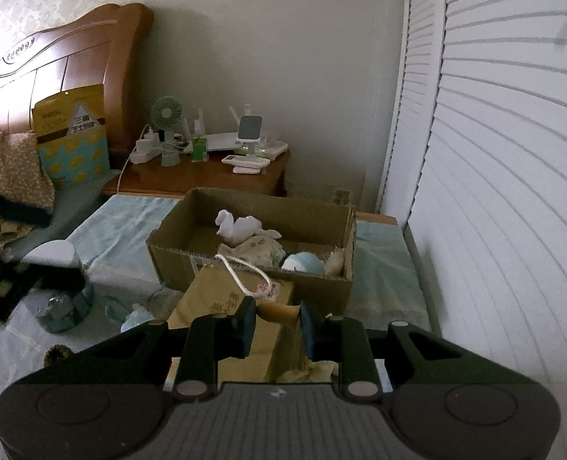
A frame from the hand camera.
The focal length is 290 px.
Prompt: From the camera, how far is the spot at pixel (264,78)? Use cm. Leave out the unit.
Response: 85.7

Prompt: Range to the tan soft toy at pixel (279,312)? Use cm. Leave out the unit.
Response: 13.2

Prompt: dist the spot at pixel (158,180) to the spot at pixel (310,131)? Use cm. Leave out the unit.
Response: 51.1

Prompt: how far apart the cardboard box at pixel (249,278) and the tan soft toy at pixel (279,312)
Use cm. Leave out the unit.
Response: 13.8

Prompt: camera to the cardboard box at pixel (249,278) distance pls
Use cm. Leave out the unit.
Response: 26.6

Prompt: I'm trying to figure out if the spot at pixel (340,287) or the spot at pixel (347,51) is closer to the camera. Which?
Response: spot at pixel (340,287)

